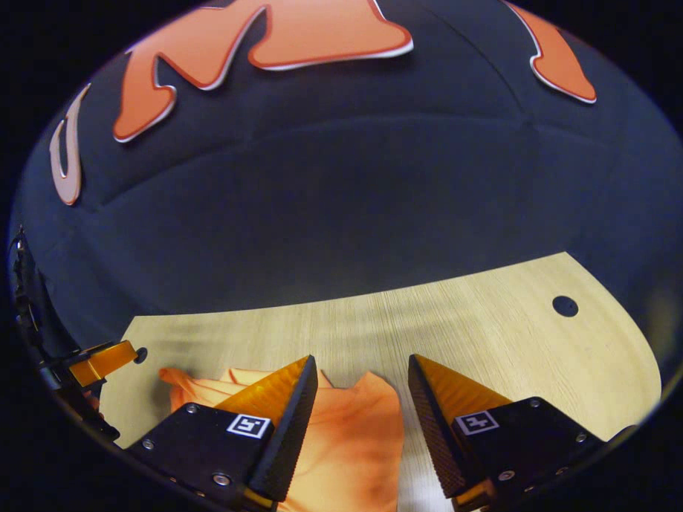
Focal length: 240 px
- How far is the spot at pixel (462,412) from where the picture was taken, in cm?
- 6.9 centimeters
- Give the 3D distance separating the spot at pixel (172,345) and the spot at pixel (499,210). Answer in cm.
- 59.2 centimeters
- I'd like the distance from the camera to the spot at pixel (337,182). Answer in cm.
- 23.6 centimeters
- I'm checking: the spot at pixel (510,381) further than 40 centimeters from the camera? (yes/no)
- no
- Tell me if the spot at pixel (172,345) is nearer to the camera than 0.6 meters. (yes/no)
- yes
